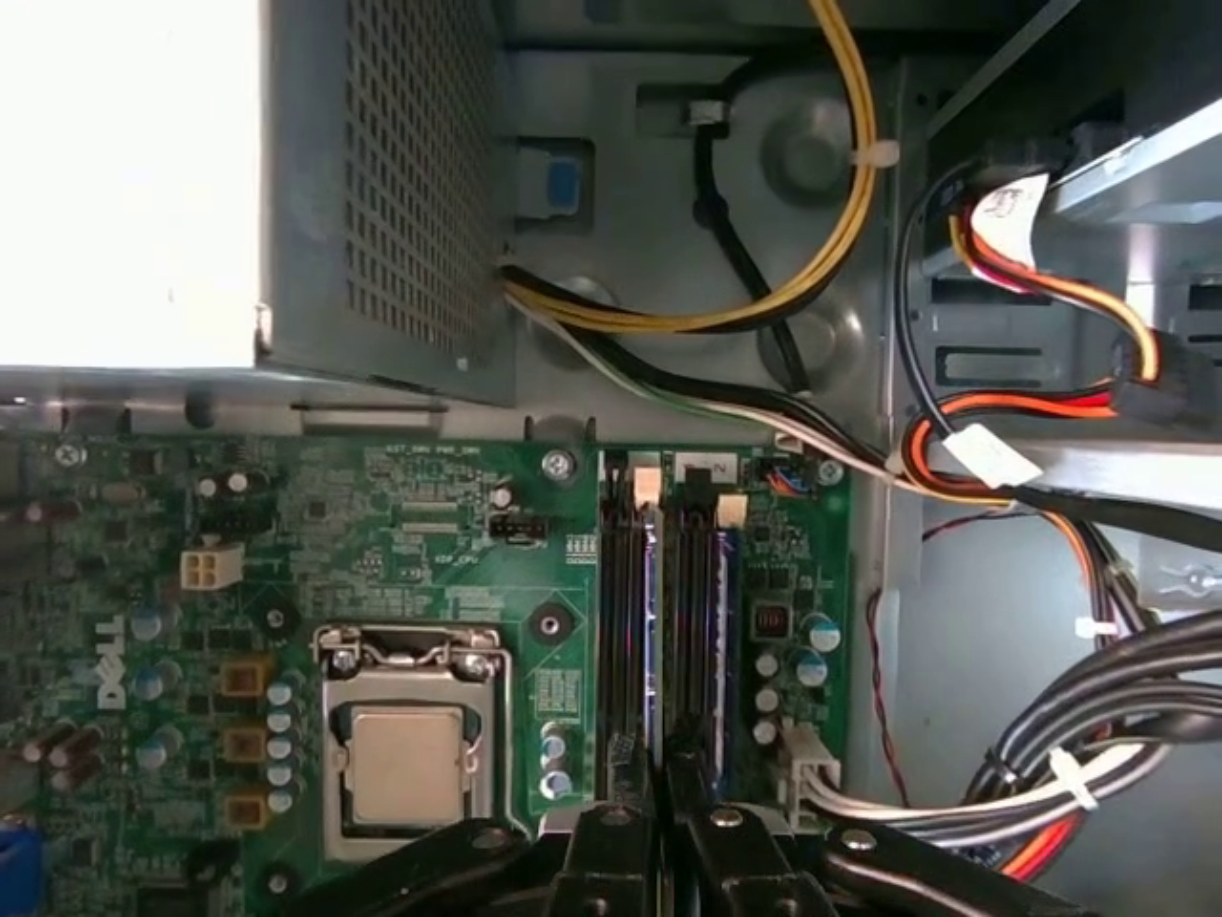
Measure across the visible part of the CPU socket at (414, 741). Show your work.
Actual size ≈ 4.8 cm
Endpoints: (323, 743), (502, 740)
Size in pixels = √((502 - 323)² + (743 - 740)²) = 179 px
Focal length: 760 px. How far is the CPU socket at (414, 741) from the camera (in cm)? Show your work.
Distance = focal length × actual size / size in pixels = 760 × 4.8 / 179 = 20.4 cm
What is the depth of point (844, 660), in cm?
20.4
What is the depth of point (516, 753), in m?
0.206
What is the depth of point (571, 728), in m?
0.205
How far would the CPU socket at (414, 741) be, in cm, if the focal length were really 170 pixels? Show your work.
Distance = focal length × actual size / size in pixels = 170 × 4.8 / 179 = 4.6 cm
